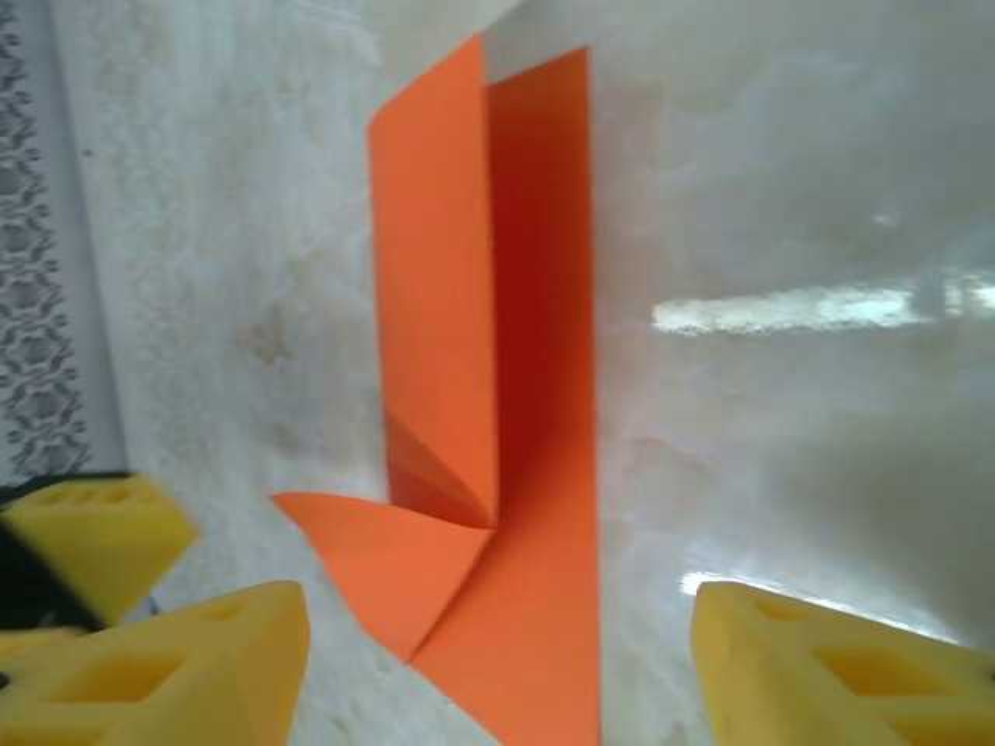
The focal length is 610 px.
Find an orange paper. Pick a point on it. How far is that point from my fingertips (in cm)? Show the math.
Where the fingertips would meet: pixel (502, 610), depth: about 9.3 cm
Orange paper: pixel (471, 574), depth: about 18.6 cm
Forward = object depth - fingertip depth = 18.6 - 9.3 = 9.3 cm
Right of the fingertips: about -0.9 cm
Down from the fingertips: about 2.4 cm
Distance = sqrt(forward^2 + right^2 + down^2) = sqrt(9.3^2 + (-0.9)^2 + 2.4^2) = 9.6 cm
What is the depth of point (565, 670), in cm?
16.0
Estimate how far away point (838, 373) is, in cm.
9.8
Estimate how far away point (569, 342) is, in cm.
14.3
